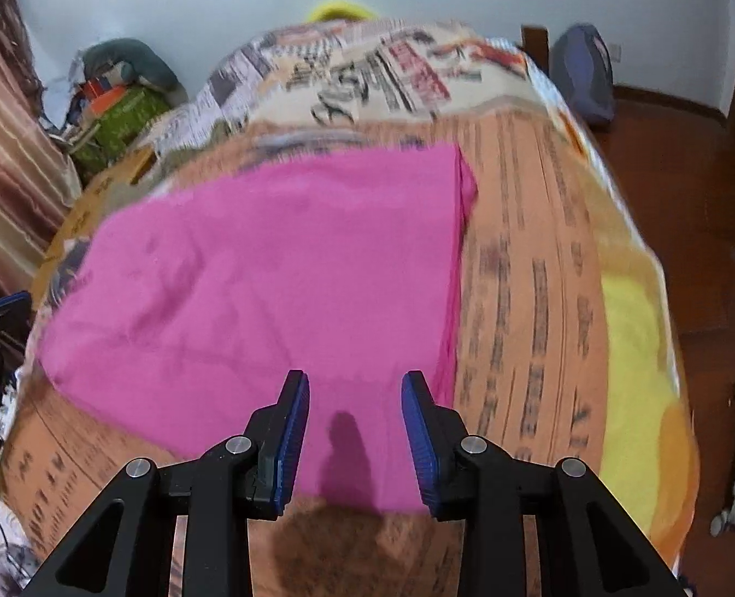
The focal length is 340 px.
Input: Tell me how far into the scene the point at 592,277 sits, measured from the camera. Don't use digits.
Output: Seven inches.
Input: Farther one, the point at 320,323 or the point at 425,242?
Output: The point at 425,242.
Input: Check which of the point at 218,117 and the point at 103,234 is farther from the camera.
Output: The point at 218,117.
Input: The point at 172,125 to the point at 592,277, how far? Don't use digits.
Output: Forty-six inches.
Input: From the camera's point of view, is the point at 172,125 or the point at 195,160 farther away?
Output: The point at 172,125.
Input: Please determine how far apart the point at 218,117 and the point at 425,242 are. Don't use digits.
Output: Twenty-three inches.
